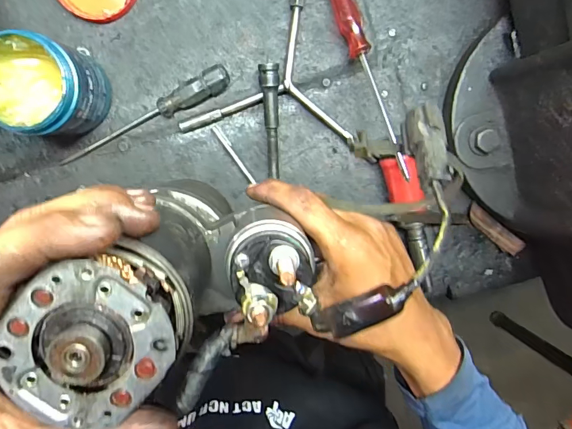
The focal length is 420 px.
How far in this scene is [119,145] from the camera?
1.562ft

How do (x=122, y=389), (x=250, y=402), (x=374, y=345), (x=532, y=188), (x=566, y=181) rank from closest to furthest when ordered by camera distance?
(x=122, y=389) → (x=374, y=345) → (x=250, y=402) → (x=566, y=181) → (x=532, y=188)

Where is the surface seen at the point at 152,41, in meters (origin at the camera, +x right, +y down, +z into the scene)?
(-0.149, -0.193, 0.459)

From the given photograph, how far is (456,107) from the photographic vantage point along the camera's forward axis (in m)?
0.454

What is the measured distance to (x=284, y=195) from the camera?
276 mm

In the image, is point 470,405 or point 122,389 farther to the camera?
point 470,405

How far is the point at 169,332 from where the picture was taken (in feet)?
0.541

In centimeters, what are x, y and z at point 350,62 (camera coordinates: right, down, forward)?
(7.3, -17.2, 47.3)

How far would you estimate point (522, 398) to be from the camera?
5.436 feet

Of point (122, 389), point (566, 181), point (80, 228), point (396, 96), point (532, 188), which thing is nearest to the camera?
point (80, 228)

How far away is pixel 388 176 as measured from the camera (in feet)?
1.527

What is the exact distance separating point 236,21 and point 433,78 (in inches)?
9.14

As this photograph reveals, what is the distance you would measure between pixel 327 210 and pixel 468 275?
322 millimetres

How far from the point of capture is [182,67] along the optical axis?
0.465 meters

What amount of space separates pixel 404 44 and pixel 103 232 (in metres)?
0.435

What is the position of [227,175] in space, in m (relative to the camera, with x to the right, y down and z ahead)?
(-0.069, -0.047, 0.489)

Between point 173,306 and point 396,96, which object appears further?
point 396,96

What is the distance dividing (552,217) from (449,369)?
221 mm

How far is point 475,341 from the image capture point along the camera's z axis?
1785 millimetres

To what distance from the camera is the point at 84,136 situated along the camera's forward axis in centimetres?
46.8

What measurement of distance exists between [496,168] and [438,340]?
0.254m

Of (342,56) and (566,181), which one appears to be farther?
(342,56)

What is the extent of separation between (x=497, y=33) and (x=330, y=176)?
9.11 inches
